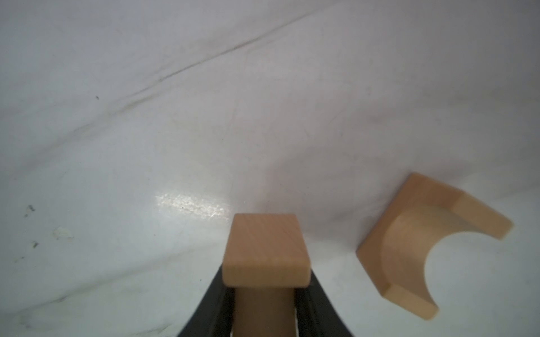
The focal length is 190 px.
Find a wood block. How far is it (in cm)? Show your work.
Pixel: (265, 259)
Edge pixels: (225, 250), (307, 251)
Size in the image = sqrt((307 - 225)^2 + (251 - 250)^2) = 82 px
Physical size ≈ 2.9 cm
Distance = focal length * physical size / size in the image = 190 * 2.9 / 82 = 6.7 cm
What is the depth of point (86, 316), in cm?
13.9
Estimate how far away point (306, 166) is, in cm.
11.1
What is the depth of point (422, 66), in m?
0.099
